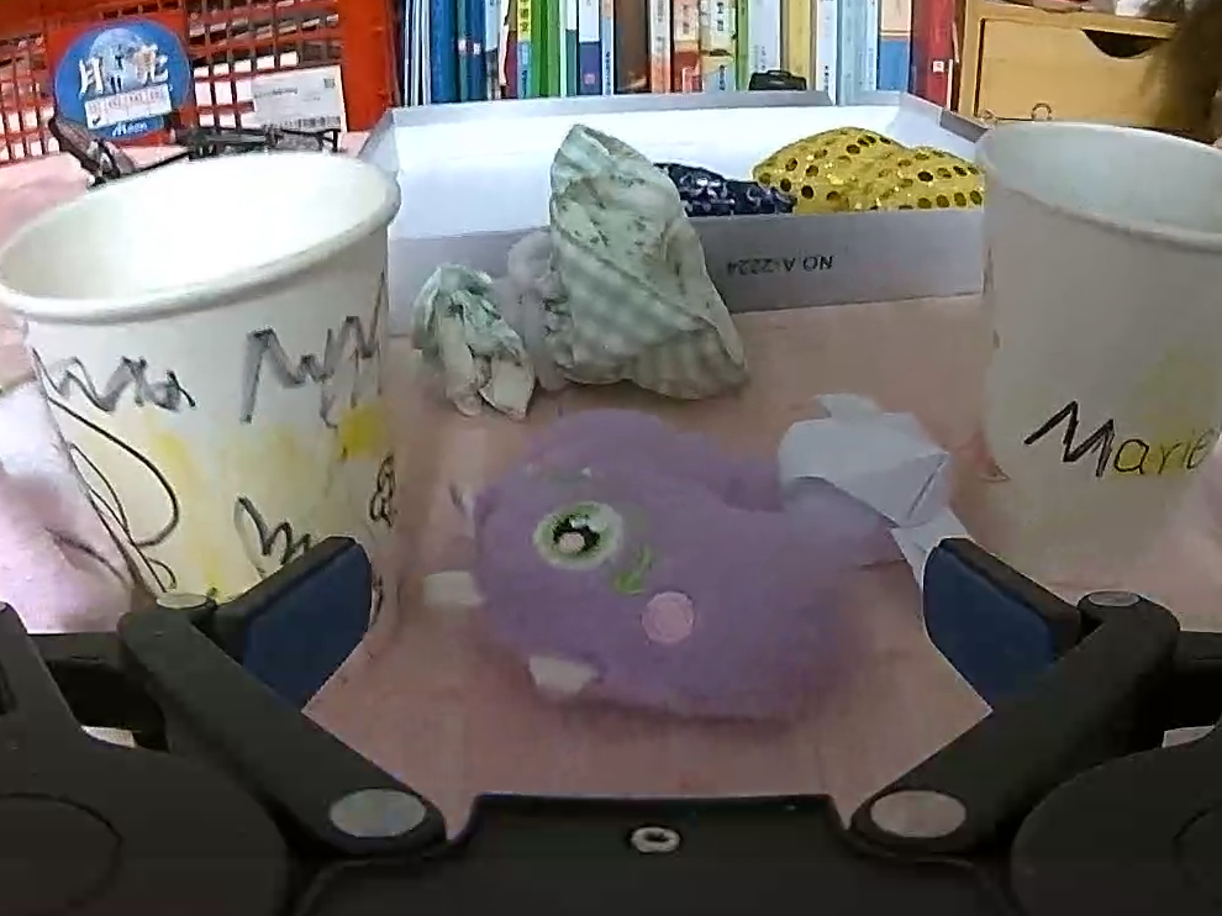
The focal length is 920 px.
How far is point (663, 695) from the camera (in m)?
0.149
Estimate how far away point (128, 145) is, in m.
0.530
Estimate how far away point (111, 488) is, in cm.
13.4
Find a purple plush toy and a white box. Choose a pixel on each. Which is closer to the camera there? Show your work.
Purple plush toy: at (648, 572), depth ≈ 15.4 cm
White box: at (856, 263), depth ≈ 31.3 cm
Depths: 15.4 < 31.3
Closer: purple plush toy
